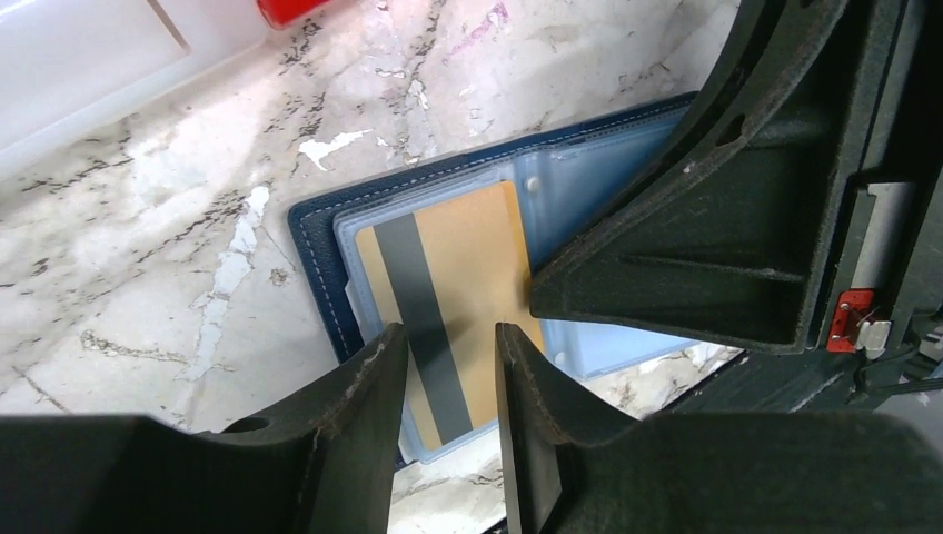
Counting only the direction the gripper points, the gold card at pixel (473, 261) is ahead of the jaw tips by 2.4 centimetres.
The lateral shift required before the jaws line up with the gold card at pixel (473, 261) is 0.6 centimetres to the right.
